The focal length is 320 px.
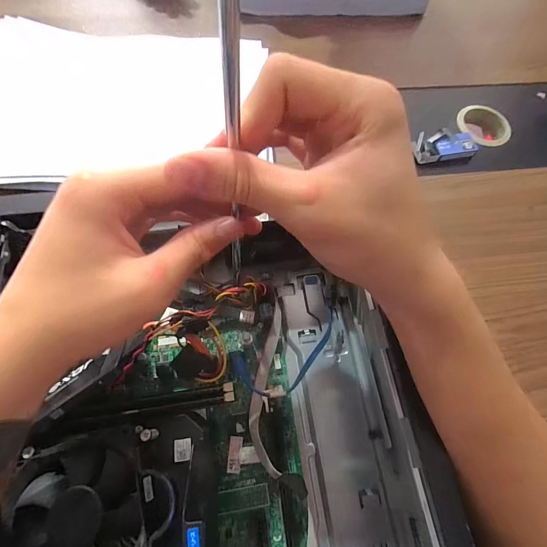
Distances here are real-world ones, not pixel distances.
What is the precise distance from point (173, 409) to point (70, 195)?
0.17 meters

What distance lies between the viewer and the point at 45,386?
14.4 cm

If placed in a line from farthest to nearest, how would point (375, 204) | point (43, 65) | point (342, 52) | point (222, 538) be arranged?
1. point (342, 52)
2. point (43, 65)
3. point (222, 538)
4. point (375, 204)

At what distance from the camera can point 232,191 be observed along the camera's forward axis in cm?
12.7

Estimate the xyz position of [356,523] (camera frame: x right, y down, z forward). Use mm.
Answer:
(64, 193, 245)

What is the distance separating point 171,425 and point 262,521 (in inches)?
4.05

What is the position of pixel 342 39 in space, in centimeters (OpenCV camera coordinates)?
(10.5, -35.8, 48.5)

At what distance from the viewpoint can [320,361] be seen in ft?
0.94

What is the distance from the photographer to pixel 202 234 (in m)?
0.16

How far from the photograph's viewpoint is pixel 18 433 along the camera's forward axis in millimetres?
140

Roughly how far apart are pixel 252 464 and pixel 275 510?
0.04 meters

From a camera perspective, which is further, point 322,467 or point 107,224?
point 322,467

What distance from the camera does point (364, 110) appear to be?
123 millimetres

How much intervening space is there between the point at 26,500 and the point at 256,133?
24.8 cm

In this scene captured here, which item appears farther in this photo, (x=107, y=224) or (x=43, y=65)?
(x=43, y=65)

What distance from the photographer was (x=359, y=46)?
19.05 inches

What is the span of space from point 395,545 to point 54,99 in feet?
2.02

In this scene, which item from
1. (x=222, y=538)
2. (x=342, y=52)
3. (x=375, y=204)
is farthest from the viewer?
(x=342, y=52)

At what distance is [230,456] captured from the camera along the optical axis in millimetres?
253

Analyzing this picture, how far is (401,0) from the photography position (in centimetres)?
51.4

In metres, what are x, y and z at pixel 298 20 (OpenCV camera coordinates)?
(0.038, -0.386, 0.483)

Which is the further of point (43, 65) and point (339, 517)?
point (43, 65)
